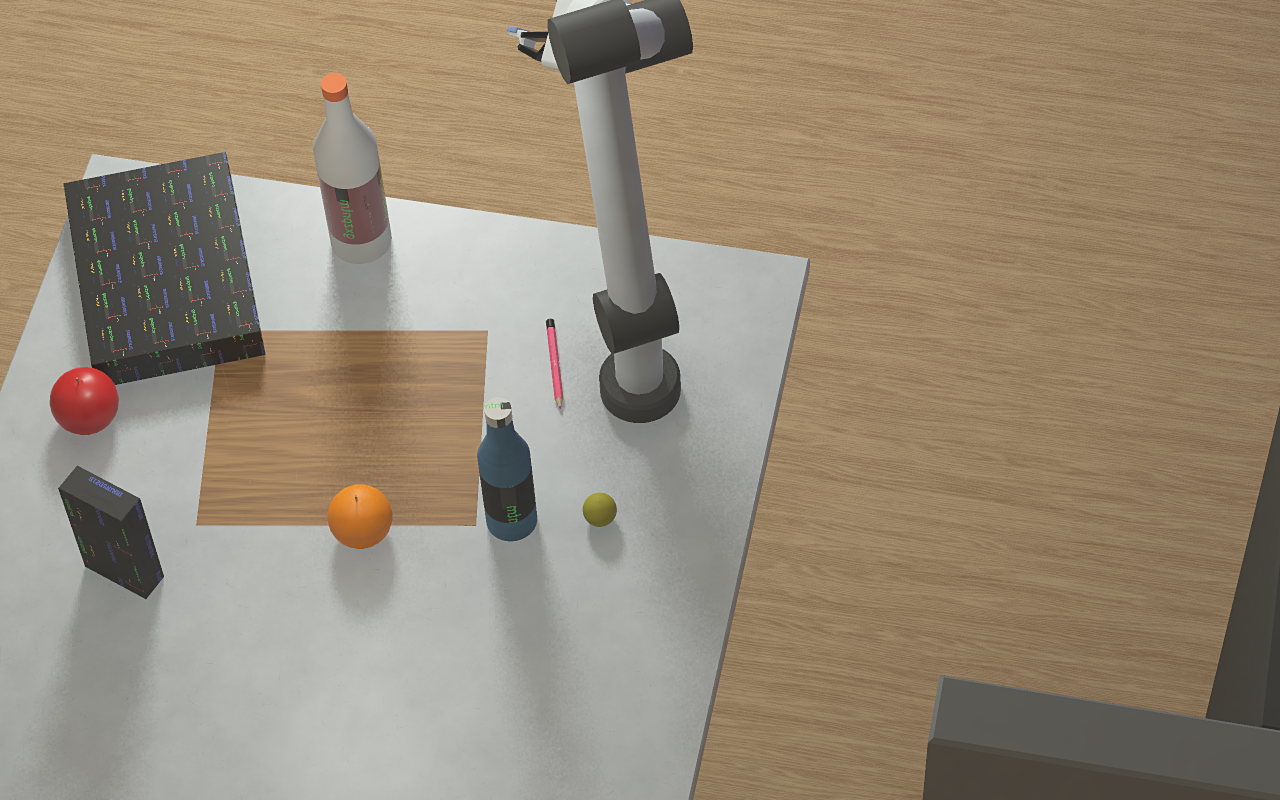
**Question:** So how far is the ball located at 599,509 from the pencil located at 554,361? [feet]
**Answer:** 0.8 feet

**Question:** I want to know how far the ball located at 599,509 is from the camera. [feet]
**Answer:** 11.9 feet

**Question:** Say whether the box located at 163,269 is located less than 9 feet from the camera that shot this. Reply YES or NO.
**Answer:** NO

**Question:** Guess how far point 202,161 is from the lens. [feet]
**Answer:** 12.9 feet

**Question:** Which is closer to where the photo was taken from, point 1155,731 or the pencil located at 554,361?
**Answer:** point 1155,731

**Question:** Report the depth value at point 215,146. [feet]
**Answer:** 15.8 feet

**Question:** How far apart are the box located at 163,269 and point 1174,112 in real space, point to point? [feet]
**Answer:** 5.7 feet

